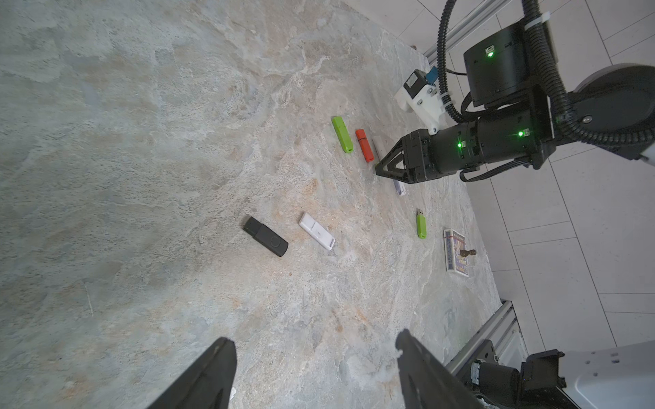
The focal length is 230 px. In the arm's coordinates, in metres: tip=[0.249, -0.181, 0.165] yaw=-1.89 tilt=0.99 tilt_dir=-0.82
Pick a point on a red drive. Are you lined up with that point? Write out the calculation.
Red drive: at (364, 145)
Going straight down, the gripper lands at: (222, 323)
Gap right in the picture ~ 0.194 m
Gap up in the picture ~ 0.255 m
Picture right, in the arm's axes = (cos(yaw), sin(yaw)) = (cos(-1.89), sin(-1.89)) = (-0.314, -0.949)
Picture up, in the arm's axes = (-sin(yaw), cos(yaw)) = (0.949, -0.314)
Move = gap right * picture right + gap up * picture up = 0.194 * (-0.314, -0.949) + 0.255 * (0.949, -0.314) = (0.181, -0.264) m
New position = tip + move = (0.249, -0.181) + (0.181, -0.264) = (0.430, -0.445) m
Distance to move = sqrt(0.181**2 + (-0.264)**2) = 0.320 m
Lined up (within 0.02 m)? 0.320 >= 0.02, so no
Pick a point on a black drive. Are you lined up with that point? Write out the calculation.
Black drive: at (265, 237)
Going straight down, the gripper lands at: (222, 323)
Gap right in the picture ~ 0.032 m
Gap up in the picture ~ 0.079 m
Picture right, in the arm's axes = (cos(yaw), sin(yaw)) = (cos(-1.89), sin(-1.89)) = (-0.314, -0.949)
Picture up, in the arm's axes = (-sin(yaw), cos(yaw)) = (0.949, -0.314)
Move = gap right * picture right + gap up * picture up = 0.032 * (-0.314, -0.949) + 0.079 * (0.949, -0.314) = (0.065, -0.055) m
New position = tip + move = (0.249, -0.181) + (0.065, -0.055) = (0.314, -0.236) m
Distance to move = sqrt(0.065**2 + (-0.055)**2) = 0.085 m
Lined up (within 0.02 m)? 0.085 >= 0.02, so no
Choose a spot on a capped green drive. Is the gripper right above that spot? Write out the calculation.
Capped green drive: at (342, 134)
Going straight down, the gripper lands at: (222, 323)
Gap right in the picture ~ 0.143 m
Gap up in the picture ~ 0.249 m
Picture right, in the arm's axes = (cos(yaw), sin(yaw)) = (cos(-1.89), sin(-1.89)) = (-0.314, -0.949)
Picture up, in the arm's axes = (-sin(yaw), cos(yaw)) = (0.949, -0.314)
Move = gap right * picture right + gap up * picture up = 0.143 * (-0.314, -0.949) + 0.249 * (0.949, -0.314) = (0.191, -0.214) m
New position = tip + move = (0.249, -0.181) + (0.191, -0.214) = (0.440, -0.395) m
Distance to move = sqrt(0.191**2 + (-0.214)**2) = 0.287 m
Lined up (within 0.02 m)? 0.287 >= 0.02, so no
